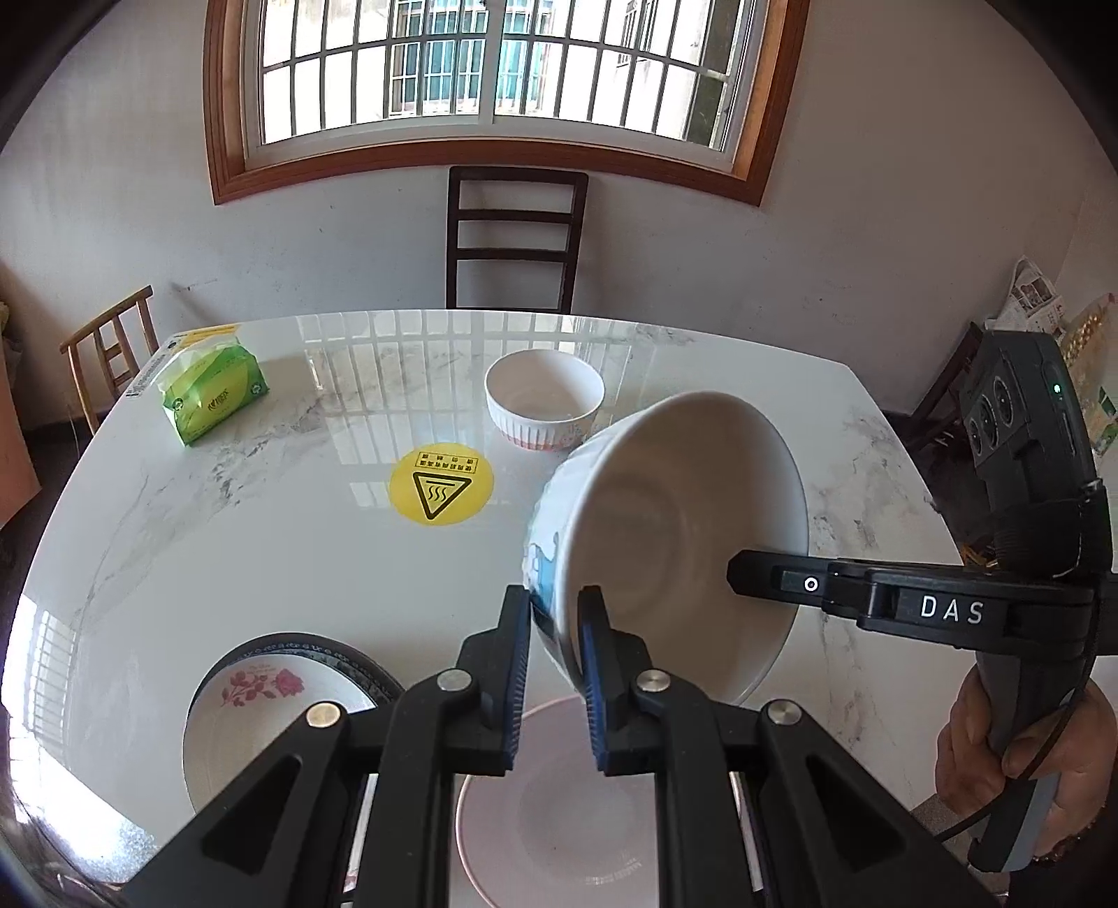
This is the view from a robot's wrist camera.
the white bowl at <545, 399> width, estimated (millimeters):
112
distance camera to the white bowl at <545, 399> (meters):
0.45
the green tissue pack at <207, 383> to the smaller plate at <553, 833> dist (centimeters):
55
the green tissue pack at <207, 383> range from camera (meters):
0.37
